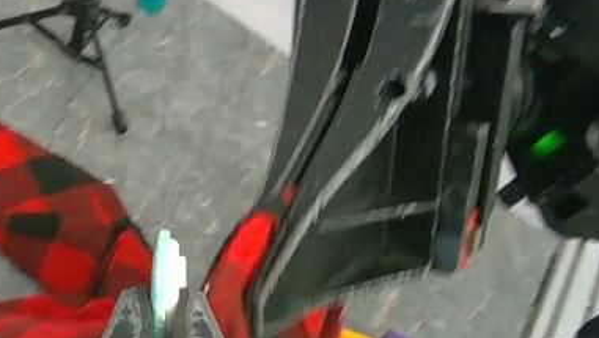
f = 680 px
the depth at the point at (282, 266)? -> Approx. 185 mm
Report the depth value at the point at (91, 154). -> Approx. 593 mm
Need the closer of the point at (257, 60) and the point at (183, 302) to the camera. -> The point at (183, 302)
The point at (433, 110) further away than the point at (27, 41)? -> No
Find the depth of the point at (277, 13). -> Approx. 883 mm
